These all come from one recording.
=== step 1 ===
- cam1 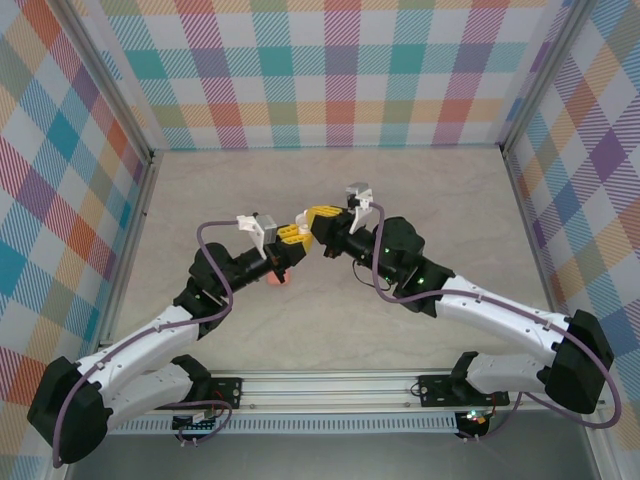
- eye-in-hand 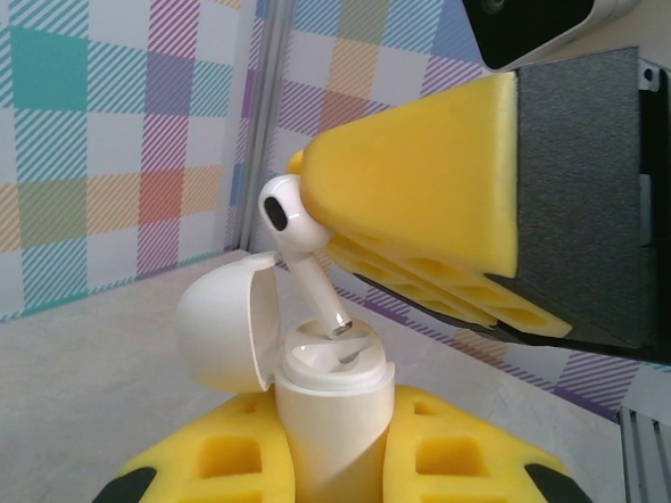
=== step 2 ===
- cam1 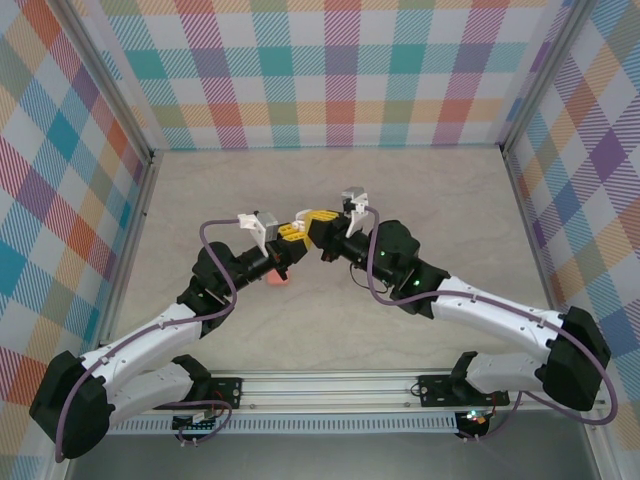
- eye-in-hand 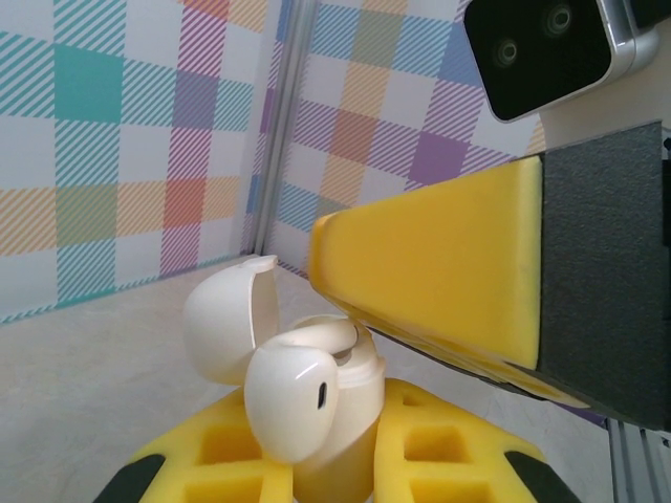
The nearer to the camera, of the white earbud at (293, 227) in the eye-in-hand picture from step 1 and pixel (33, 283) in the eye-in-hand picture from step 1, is the white earbud at (293, 227) in the eye-in-hand picture from step 1.
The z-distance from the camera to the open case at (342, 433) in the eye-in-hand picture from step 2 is 6.7 centimeters.
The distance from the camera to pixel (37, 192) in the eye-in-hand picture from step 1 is 56.0 centimeters.
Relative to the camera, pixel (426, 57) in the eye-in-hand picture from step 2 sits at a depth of 70.2 centimeters.
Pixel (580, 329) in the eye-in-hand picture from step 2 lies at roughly 6.4 centimeters from the camera.
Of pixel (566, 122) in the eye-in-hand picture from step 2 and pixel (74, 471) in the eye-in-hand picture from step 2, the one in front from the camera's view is pixel (566, 122) in the eye-in-hand picture from step 2.
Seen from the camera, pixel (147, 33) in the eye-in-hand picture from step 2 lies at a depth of 56.9 centimeters.
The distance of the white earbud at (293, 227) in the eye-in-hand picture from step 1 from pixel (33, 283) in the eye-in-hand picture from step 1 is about 65.4 centimeters.
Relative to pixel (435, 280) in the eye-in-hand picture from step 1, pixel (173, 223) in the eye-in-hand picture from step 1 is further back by 69.6 centimeters.
